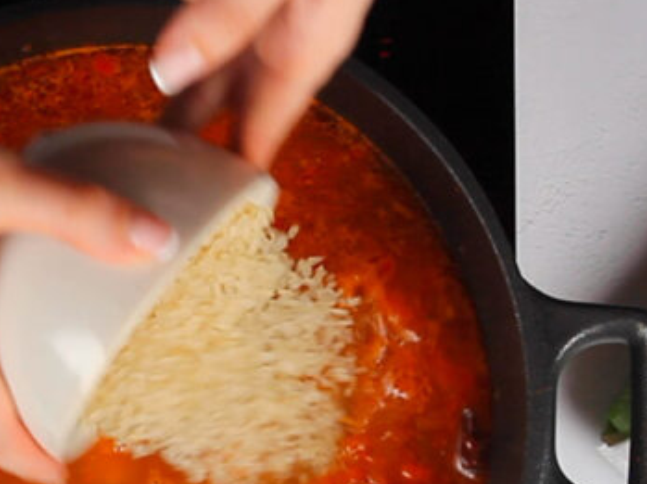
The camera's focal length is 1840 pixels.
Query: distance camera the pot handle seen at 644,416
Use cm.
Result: The pot handle seen at 644,416 sits about 66.0 cm away.
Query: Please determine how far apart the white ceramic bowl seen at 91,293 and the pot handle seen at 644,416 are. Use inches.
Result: roughly 9.1 in
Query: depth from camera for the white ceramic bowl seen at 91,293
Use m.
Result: Maybe 0.546 m.
